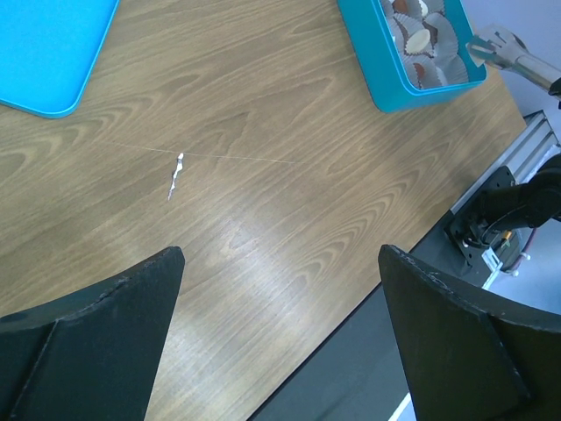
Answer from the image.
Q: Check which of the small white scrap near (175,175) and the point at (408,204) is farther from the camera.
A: point at (408,204)
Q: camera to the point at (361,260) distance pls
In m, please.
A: 0.407
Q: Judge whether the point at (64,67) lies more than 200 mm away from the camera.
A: yes
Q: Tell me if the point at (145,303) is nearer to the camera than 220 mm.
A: yes
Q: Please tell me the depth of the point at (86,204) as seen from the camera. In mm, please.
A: 288
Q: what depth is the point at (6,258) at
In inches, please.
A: 10.1
